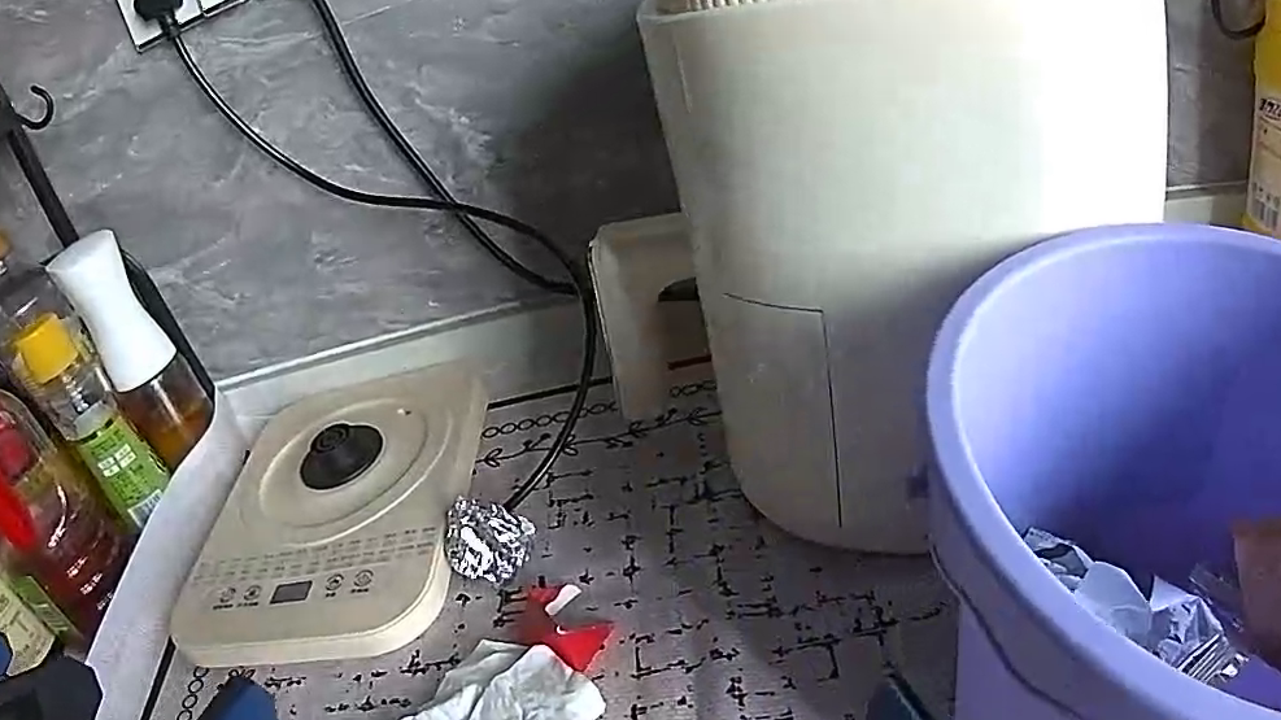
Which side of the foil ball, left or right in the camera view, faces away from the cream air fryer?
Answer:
left
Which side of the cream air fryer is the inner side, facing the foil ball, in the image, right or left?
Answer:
left
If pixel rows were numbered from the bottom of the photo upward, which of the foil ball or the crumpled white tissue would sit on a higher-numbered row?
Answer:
the foil ball
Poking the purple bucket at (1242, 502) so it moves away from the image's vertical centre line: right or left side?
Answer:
left
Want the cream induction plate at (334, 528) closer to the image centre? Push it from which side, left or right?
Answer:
left
